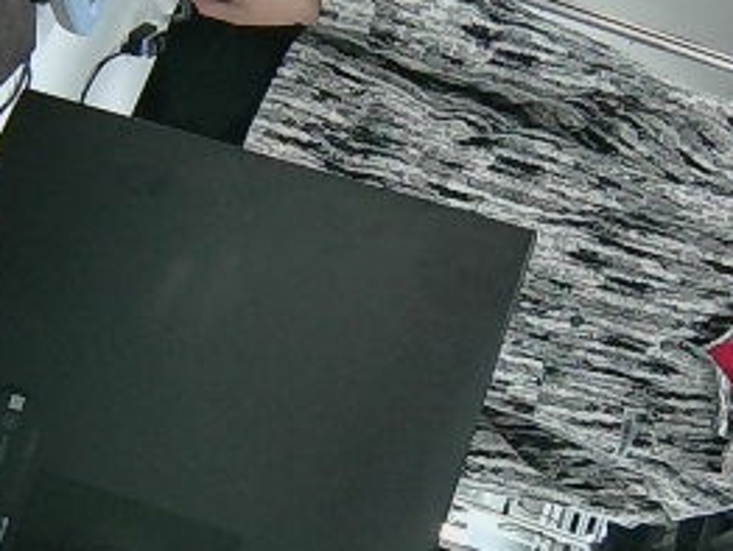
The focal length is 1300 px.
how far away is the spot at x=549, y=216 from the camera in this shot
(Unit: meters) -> 1.403
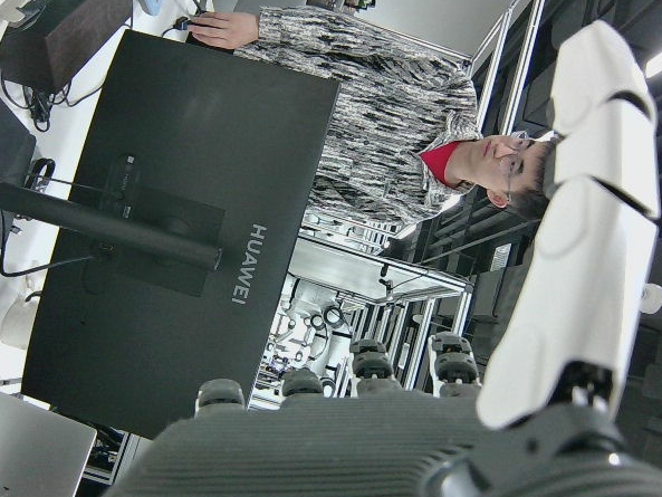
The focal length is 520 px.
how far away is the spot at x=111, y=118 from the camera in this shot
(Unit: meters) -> 0.691
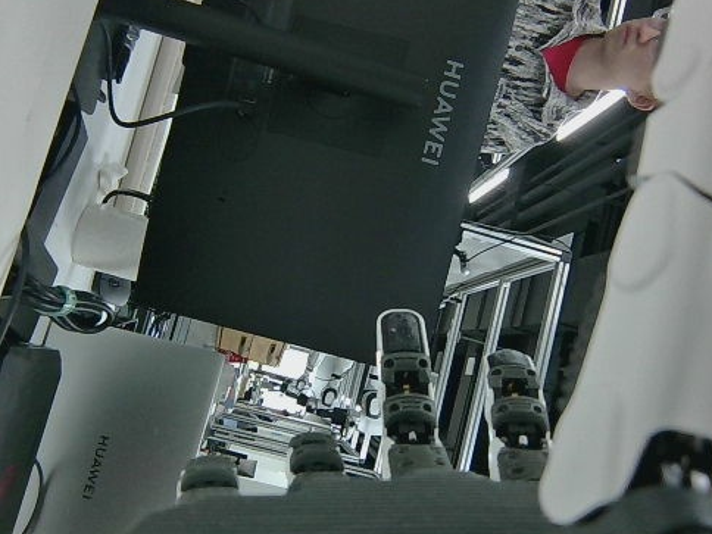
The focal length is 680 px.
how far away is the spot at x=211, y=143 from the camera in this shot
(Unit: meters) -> 0.674
